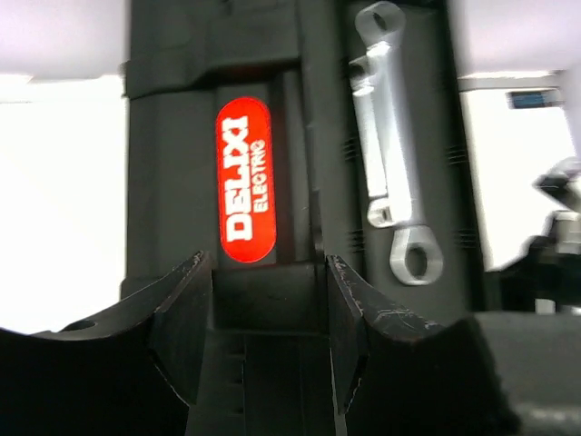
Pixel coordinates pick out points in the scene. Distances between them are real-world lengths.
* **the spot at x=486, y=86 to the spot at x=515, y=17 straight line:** 181 millimetres
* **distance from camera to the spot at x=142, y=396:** 70 millimetres
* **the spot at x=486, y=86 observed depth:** 612 millimetres
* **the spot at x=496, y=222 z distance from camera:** 569 millimetres
